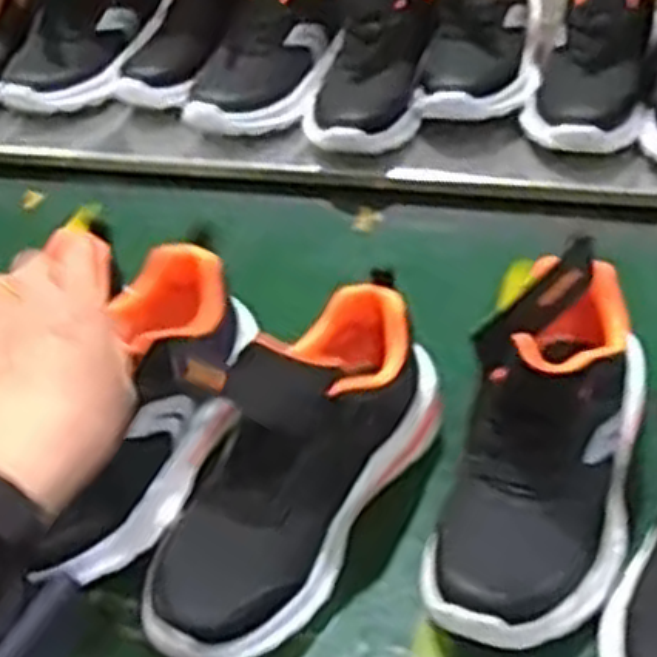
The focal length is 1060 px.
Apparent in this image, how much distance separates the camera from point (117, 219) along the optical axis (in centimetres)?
83.6

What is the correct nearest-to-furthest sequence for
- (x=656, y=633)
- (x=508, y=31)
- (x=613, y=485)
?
(x=656, y=633) < (x=613, y=485) < (x=508, y=31)

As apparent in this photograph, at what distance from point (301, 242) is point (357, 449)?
0.967ft

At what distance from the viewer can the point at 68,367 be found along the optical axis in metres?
0.423

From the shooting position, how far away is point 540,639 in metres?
0.504

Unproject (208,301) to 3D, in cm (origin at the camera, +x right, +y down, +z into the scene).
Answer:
(-7.0, -1.6, 61.6)

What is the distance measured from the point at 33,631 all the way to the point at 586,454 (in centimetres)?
28.3

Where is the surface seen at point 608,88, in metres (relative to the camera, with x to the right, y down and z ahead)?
(0.205, -0.176, 0.786)

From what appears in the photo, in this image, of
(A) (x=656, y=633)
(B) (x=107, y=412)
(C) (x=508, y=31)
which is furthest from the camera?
(C) (x=508, y=31)

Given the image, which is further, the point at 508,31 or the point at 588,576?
the point at 508,31

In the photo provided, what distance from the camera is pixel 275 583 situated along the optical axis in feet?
1.692

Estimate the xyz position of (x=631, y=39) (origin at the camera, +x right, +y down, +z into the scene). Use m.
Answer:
(0.229, -0.219, 0.812)

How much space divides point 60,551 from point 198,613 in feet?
0.263

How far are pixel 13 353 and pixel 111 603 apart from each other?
18.3cm

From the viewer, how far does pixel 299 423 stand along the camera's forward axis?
0.521 meters

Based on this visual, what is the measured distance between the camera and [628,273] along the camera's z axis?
768mm

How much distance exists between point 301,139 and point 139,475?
38.1cm

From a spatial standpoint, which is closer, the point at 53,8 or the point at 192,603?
the point at 192,603

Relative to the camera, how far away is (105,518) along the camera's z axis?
0.550 m

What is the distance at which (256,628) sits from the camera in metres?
0.511

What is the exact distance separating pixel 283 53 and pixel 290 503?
45.5 cm

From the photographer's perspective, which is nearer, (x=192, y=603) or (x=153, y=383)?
(x=192, y=603)

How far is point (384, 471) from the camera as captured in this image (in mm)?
584
